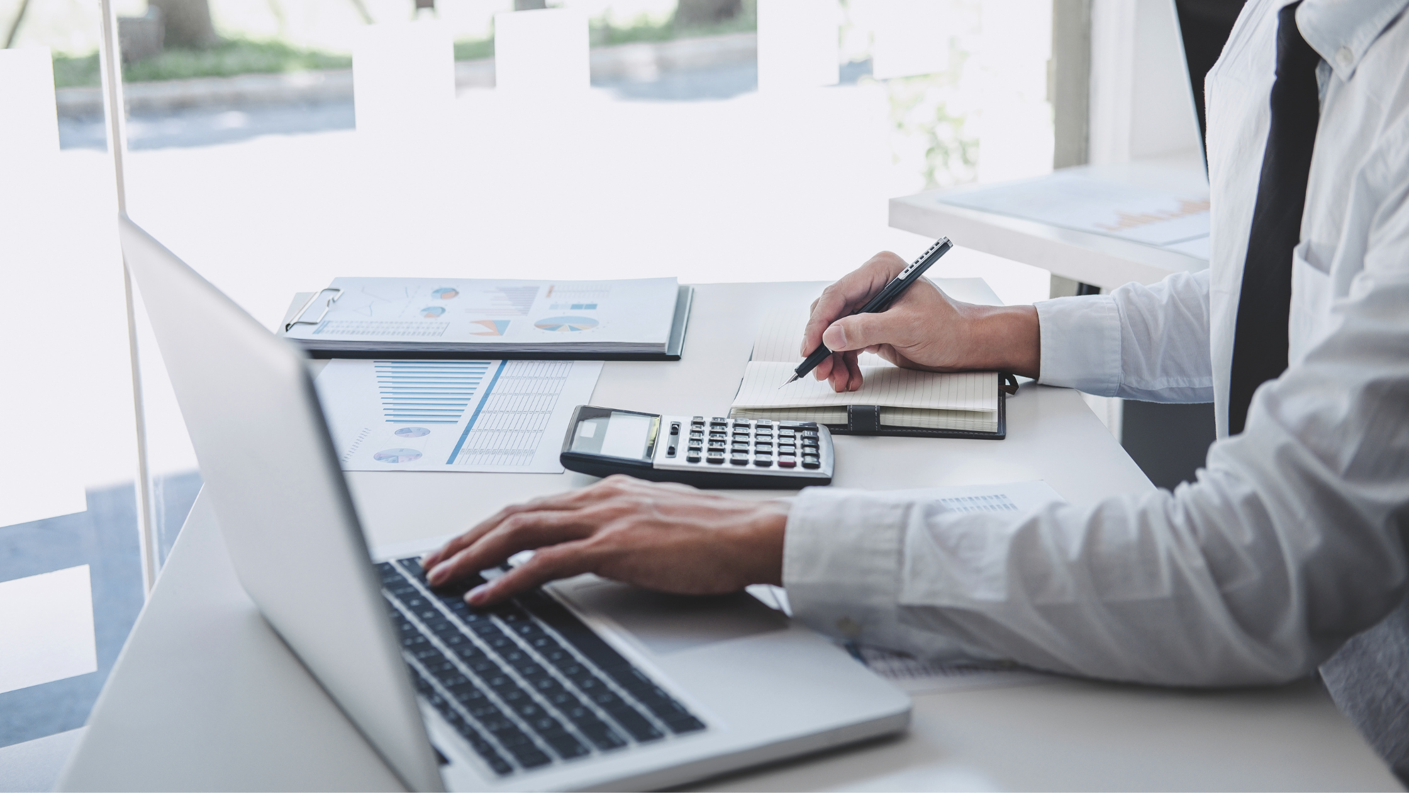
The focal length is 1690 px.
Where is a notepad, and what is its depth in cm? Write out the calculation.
Location: (877, 391)
Edge pixels: (744, 371), (1001, 414)
Size in pixels = √((1001 − 744)² + (414 − 371)²) = 261 px
Real size ≈ 17.5 cm
Distance from the camera = focal length × real size ÷ size in pixels = 1690 × 17.5 ÷ 261 = 113.3 cm
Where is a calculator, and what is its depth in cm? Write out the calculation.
Location: (697, 450)
Edge pixels: (562, 442), (833, 459)
Size in pixels = √((833 − 562)² + (459 − 442)²) = 272 px
Real size ≈ 16.9 cm
Distance from the camera = focal length × real size ÷ size in pixels = 1690 × 16.9 ÷ 272 = 105.0 cm
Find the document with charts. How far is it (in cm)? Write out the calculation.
Location: (490, 315)
Edge pixels: (288, 326), (673, 315)
Size in pixels = √((673 − 288)² + (326 − 315)²) = 385 px
Real size ≈ 30.3 cm
Distance from the camera = focal length × real size ÷ size in pixels = 1690 × 30.3 ÷ 385 = 133.0 cm
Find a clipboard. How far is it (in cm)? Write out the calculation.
Location: (507, 354)
Edge pixels: (277, 331), (682, 343)
Size in pixels = √((682 − 277)² + (343 − 331)²) = 405 px
Real size ≈ 32.4 cm
Distance from the camera = focal length × real size ÷ size in pixels = 1690 × 32.4 ÷ 405 = 135.2 cm
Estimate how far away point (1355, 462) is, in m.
0.825
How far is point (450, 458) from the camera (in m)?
1.078
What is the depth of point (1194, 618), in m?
0.832
